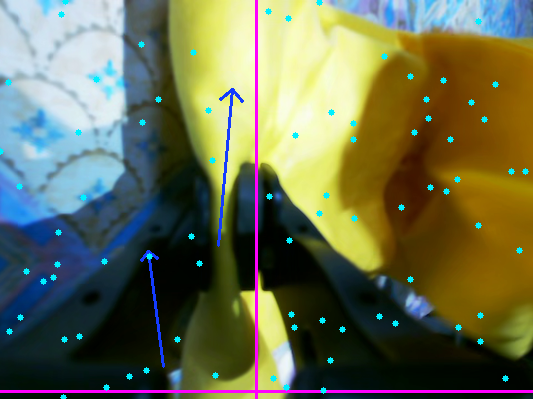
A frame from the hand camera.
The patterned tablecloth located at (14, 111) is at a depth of 3 inches.
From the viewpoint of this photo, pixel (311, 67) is 6 inches away.
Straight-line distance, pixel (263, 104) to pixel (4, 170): 3 inches.
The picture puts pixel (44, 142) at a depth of 3 inches.
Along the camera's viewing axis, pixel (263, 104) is 4 inches out.
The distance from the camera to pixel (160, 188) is 5 inches.
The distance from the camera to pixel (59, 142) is 3 inches.
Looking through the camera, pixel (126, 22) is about 4 inches away.
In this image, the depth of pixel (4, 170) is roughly 3 inches.
